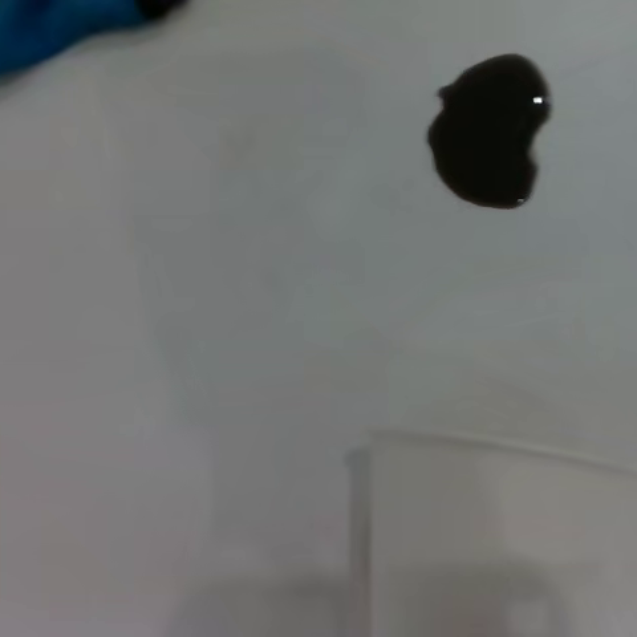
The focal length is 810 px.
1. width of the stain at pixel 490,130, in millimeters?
approximately 35 millimeters
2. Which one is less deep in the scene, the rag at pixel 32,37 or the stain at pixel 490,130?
the stain
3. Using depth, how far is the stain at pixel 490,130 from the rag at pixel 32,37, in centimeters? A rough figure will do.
approximately 20 centimeters
